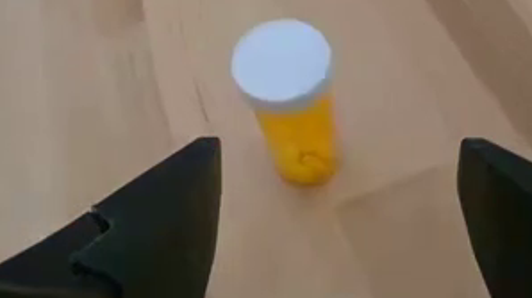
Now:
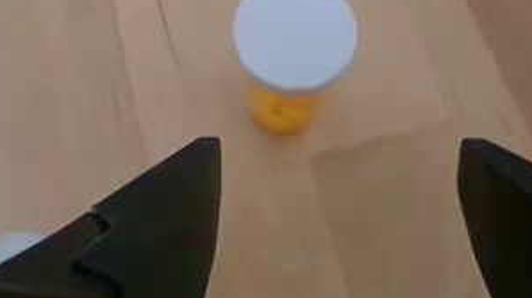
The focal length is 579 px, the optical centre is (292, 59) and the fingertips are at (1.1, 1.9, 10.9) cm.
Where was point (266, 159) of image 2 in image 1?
[296, 210]
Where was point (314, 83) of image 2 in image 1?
[302, 98]
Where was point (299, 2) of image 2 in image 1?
[286, 40]
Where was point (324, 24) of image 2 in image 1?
[304, 50]
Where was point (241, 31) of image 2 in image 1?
[240, 69]
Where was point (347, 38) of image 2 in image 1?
[322, 58]
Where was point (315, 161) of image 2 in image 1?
[340, 209]
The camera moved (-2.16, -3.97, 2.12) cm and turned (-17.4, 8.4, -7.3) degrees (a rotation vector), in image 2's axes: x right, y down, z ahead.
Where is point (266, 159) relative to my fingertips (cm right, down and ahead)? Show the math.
Same point in image 1: (296, 210)
Lens distortion: small
Corrected for the turn = (296, 210) rotated by (17.4, -8.4, 7.3) degrees = (204, 26)
Disparity in y = 26 - 159 = -133 px
Pixels from centre = 26 - 59 = -33 px
Depth = (focal length × move down - pixels from centre × move ahead) / disparity = (579 × (-3.97) - (-33) × 2.12) / (-133) = (-2298.63 - (-69.96)) / (-133) = -2228.67 / (-133) = 16.8 cm
Right of the camera = (x - centre x) × depth / focal length = (266 - 292) × 16.8 / 579 = -0.8 cm
Down from the camera = (y - centre y) × depth / focal length = (159 - 59) × 16.8 / 579 = 2.9 cm
Offset = (right, down, depth) - fingertips = (-0.8, 2.9, 16.8) - (1.1, 1.9, 10.9) = (-1.9, 1.0, 5.9) cm
Would the fingertips close on that exact spot? no
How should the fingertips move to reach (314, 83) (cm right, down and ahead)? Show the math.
Same point in image 1: (302, 98)
Lens distortion: small
Corrected for the turn = (302, 98) rotated by (17.4, -8.4, 7.3) degrees = (222, -85)
Disparity in y = -85 - 83 = -168 px
Pixels from centre = -85 - 59 = -144 px
Depth = (focal length × move down - pixels from centre × move ahead) / disparity = (579 × (-3.97) - (-144) × 2.12) / (-168) = (-2298.63 - (-305.28)) / (-168) = -1993.35 / (-168) = 11.9 cm
Right of the camera = (x - centre x) × depth / focal length = (314 - 292) × 11.9 / 579 = 0.5 cm
Down from the camera = (y - centre y) × depth / focal length = (83 - 59) × 11.9 / 579 = 0.5 cm
Offset = (right, down, depth) - fingertips = (0.5, 0.5, 11.9) - (1.1, 1.9, 10.9) = (-0.6, -1.4, 1.0) cm
Would the fingertips close on that exact spot? maybe
